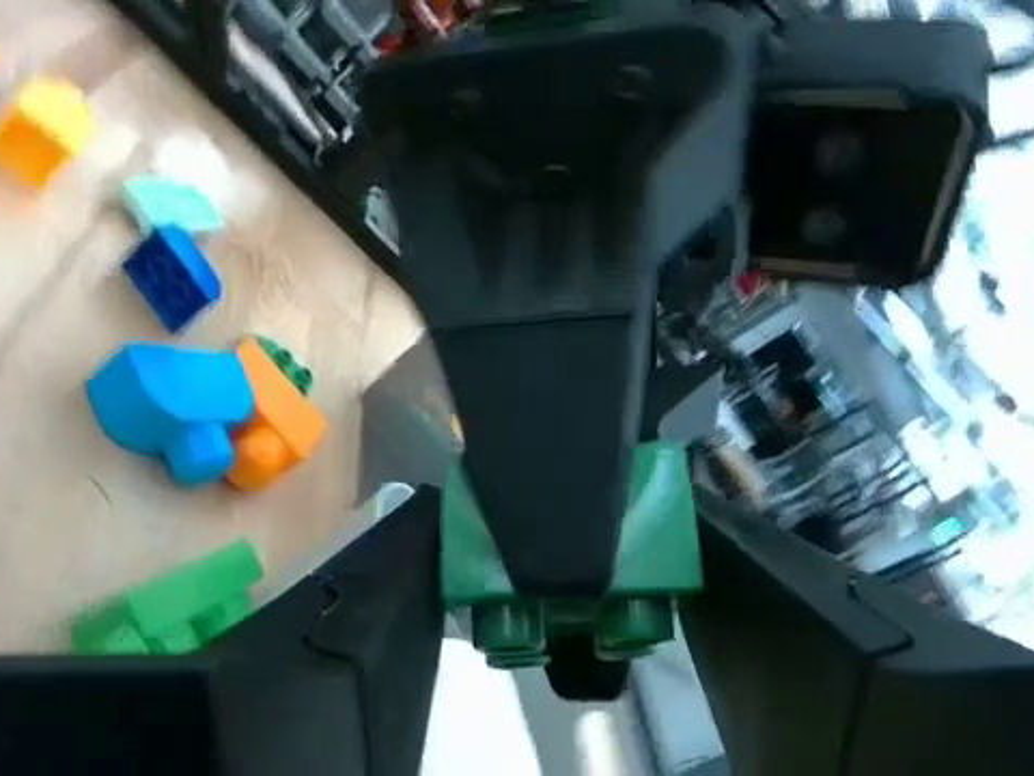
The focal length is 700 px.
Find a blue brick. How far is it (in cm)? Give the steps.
Position in the image: (171, 272)
Opposite edges: (146, 237), (199, 310)
Size in the image = √((199 - 146)² + (310 - 237)²) = 90 px
Actual size ≈ 4.5 cm
Distance = focal length · actual size / size in the image = 700 · 4.5 / 90 = 35.0 cm
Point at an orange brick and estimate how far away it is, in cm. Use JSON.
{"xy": [276, 440], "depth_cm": 33.8}
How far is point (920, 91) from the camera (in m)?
0.137
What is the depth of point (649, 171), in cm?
10.1
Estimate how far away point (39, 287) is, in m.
0.307
